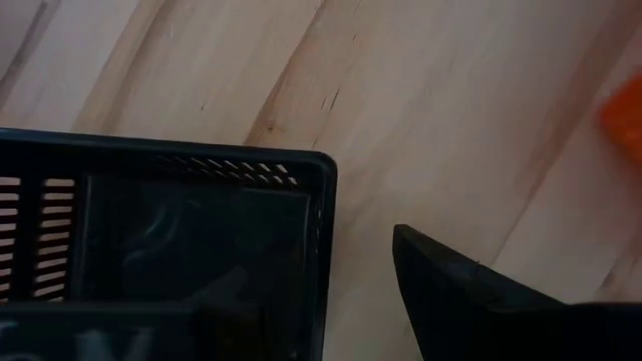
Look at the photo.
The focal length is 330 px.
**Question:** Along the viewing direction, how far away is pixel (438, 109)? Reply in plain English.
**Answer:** Roughly 6.3 inches.

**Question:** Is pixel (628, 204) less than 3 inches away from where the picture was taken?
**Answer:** no

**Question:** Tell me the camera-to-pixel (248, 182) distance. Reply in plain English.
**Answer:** Close to 6.2 inches.

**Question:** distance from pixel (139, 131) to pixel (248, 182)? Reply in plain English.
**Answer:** It's about 2.8 inches.

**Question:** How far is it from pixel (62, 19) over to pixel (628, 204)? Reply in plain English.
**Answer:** ~12.1 inches

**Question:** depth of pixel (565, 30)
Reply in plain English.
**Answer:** Looks like 6.1 inches.

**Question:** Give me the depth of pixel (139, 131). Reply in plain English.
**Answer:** I'd estimate 6.9 inches.

